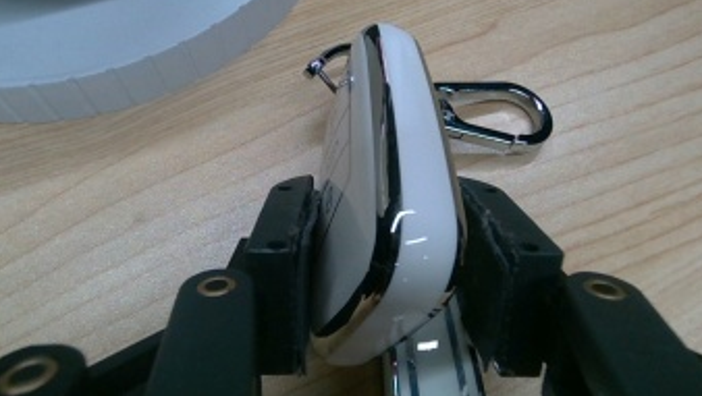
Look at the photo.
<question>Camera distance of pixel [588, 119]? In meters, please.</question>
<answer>0.130 meters or so.</answer>
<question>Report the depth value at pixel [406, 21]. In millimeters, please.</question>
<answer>I'd say 144 millimeters.</answer>
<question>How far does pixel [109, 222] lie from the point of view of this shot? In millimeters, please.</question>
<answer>I'd say 114 millimeters.</answer>
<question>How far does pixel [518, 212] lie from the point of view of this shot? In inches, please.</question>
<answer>Close to 3.3 inches.</answer>
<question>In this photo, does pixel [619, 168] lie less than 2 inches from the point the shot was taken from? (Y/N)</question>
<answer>N</answer>
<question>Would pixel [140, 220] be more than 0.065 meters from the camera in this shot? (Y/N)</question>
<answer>Y</answer>
